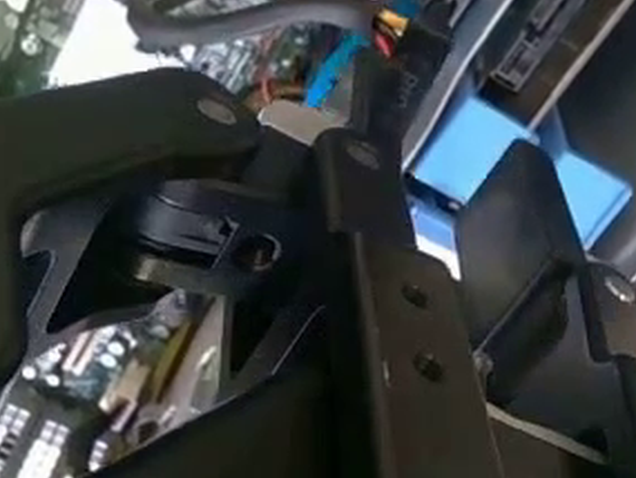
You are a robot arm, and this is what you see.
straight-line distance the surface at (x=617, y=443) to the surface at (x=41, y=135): 7 centimetres.
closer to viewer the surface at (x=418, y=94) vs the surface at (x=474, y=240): The surface at (x=474, y=240).
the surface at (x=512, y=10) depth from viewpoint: 21 centimetres.
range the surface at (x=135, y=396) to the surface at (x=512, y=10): 30 centimetres.
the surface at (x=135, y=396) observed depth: 44 centimetres.
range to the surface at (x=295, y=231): 12 centimetres.
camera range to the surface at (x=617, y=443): 10 centimetres.
